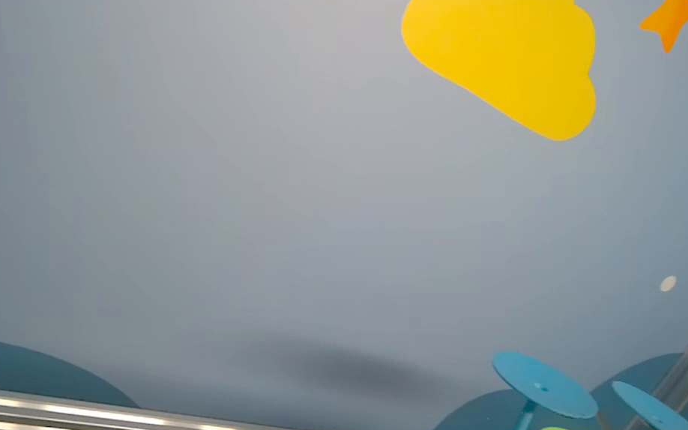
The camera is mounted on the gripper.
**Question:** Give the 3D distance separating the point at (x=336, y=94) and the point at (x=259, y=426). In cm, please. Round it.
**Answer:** 34

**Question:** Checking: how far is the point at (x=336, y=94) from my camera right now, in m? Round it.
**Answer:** 0.46

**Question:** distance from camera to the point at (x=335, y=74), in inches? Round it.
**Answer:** 18

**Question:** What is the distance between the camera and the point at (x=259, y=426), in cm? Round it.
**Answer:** 54

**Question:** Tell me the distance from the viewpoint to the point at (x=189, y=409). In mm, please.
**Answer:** 536

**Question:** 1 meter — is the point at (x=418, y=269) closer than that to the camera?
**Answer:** yes

